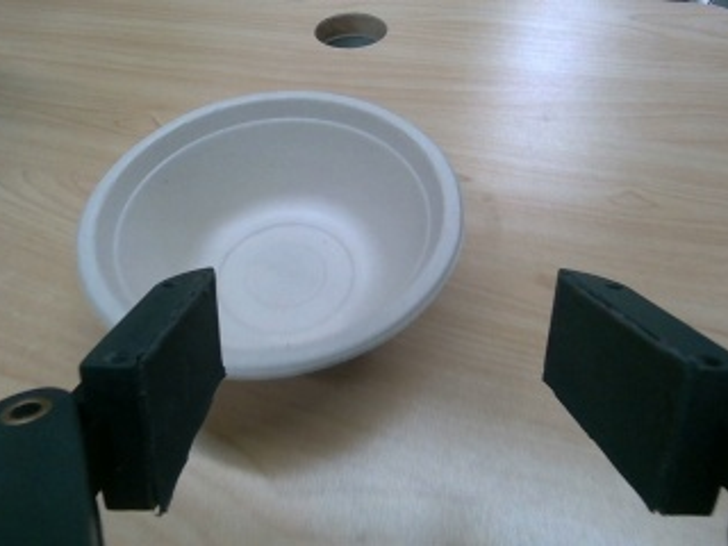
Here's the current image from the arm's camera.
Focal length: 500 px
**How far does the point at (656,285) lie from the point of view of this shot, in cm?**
20.6 cm

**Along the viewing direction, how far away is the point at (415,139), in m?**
0.194 m

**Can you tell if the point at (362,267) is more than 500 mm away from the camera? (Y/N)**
N

